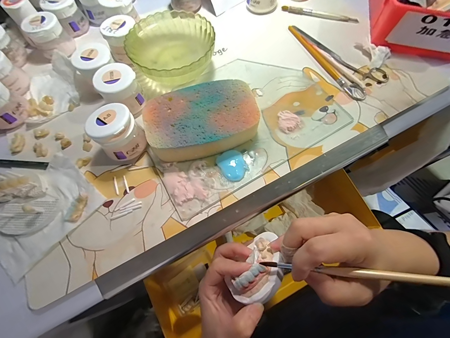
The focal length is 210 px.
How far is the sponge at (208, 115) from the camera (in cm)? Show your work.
Edge pixels: (146, 138), (258, 105)
Physical size parallel to the image plane ≈ 14.7 cm
Apparent size = √((258 - 146)² + (138 - 105)²) = 117 px
Depth = focal length · physical size / apparent size = 210 · 14.7 / 117 = 26.4 cm
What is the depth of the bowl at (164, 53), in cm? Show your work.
Edge pixels: (124, 48), (214, 48)
Physical size parallel to the image plane ≈ 13.1 cm
Apparent size = 214 - 124 = 90 px
Depth = focal length · physical size / apparent size = 210 · 13.1 / 90 = 30.6 cm
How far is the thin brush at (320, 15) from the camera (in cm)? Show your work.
Edge pixels: (281, 8), (358, 21)
Physical size parallel to the image plane ≈ 14.0 cm
Apparent size = √((358 - 281)² + (21 - 8)²) = 78 px
Depth = focal length · physical size / apparent size = 210 · 14.0 / 78 = 37.7 cm
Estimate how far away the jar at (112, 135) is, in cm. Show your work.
Edge pixels: (95, 110), (140, 154)
Physical size parallel to the image plane ≈ 7.5 cm
Apparent size = √((140 - 95)² + (154 - 110)²) = 63 px
Depth = focal length · physical size / apparent size = 210 · 7.5 / 63 = 25.0 cm
